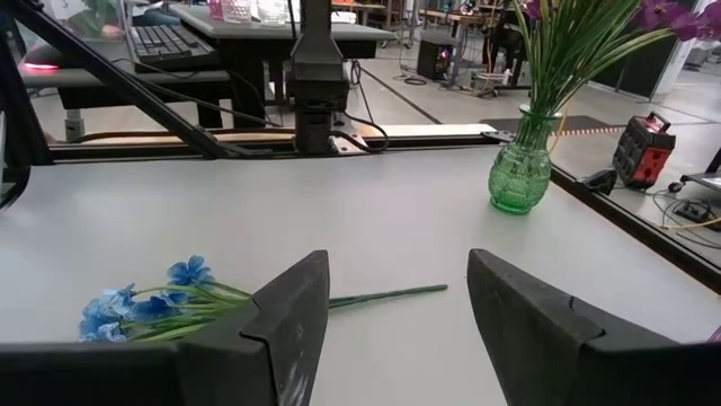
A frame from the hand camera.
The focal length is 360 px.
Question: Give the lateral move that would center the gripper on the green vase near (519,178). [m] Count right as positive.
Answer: 0.182

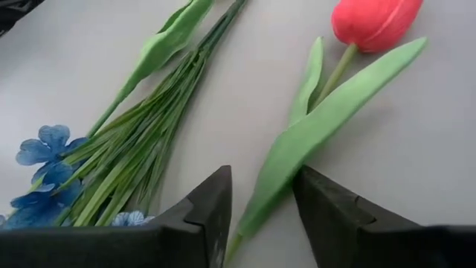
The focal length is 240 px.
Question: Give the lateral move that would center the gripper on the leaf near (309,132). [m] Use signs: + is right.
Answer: 0.016

